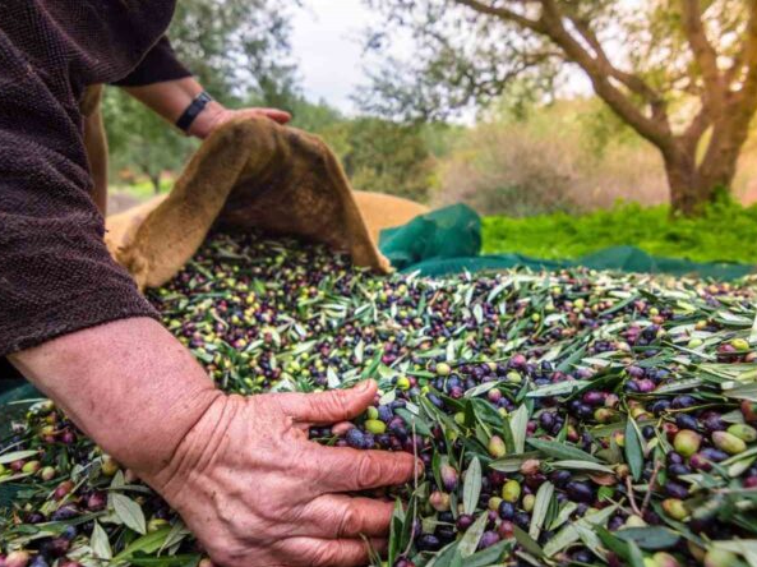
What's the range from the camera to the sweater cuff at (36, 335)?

39.5 cm.

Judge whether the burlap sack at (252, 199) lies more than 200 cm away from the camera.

Nope.

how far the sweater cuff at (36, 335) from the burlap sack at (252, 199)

60.8 cm.

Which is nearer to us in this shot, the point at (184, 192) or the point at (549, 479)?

The point at (549, 479).

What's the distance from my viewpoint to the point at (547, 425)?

47.7 cm.

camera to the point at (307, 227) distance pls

103.9 cm.

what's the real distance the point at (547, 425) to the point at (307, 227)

67.7 cm.

